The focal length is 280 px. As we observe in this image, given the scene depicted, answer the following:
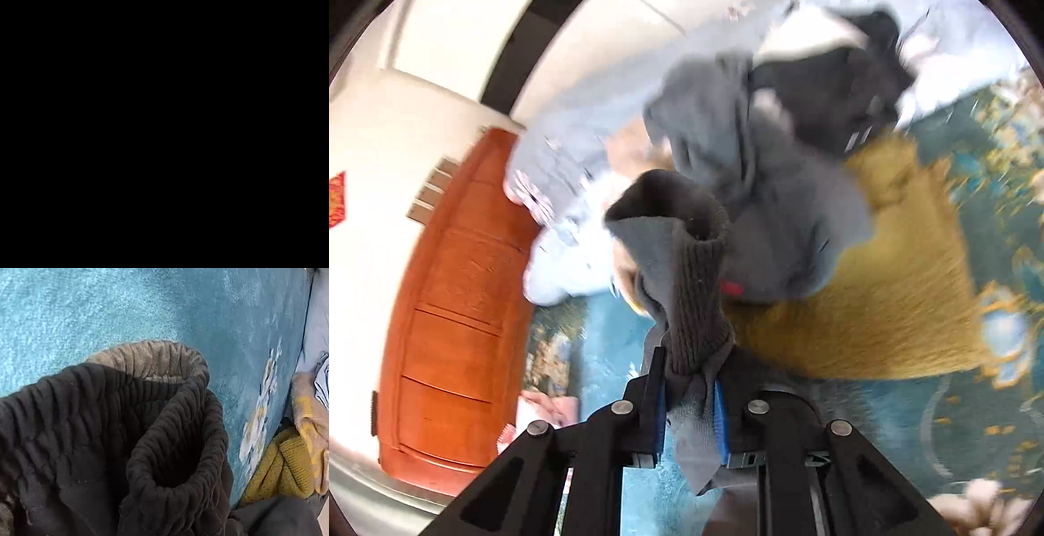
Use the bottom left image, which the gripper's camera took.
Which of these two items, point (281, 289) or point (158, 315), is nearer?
point (158, 315)

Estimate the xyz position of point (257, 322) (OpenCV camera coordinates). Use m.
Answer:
(0.103, -0.092, 0.286)

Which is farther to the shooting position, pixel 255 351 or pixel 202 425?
pixel 255 351

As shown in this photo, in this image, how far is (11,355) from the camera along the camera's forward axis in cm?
8.4

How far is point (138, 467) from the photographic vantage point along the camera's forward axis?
0.287ft

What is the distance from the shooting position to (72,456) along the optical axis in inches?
3.50

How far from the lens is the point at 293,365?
20.51 inches

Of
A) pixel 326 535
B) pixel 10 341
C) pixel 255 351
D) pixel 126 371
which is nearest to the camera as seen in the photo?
pixel 10 341

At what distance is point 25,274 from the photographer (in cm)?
8.0

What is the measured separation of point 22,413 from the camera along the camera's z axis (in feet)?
0.253

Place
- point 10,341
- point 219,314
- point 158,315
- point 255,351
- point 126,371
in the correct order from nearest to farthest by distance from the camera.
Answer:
point 10,341
point 126,371
point 158,315
point 219,314
point 255,351

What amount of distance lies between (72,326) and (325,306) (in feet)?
1.976

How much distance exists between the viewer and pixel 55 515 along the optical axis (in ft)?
0.285

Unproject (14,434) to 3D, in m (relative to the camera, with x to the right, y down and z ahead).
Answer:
(-0.046, 0.008, 0.076)

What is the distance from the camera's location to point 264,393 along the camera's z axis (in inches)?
15.25

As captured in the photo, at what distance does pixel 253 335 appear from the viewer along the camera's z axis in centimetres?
28.4

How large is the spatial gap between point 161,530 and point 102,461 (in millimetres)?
32

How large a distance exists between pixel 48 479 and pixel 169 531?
4.6 cm

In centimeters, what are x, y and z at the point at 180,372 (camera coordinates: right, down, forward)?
(0.7, -1.2, 11.8)

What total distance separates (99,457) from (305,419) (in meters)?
0.466

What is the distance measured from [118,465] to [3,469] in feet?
0.142

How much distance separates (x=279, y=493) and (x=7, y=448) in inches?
19.10

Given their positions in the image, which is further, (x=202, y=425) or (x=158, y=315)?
(x=158, y=315)
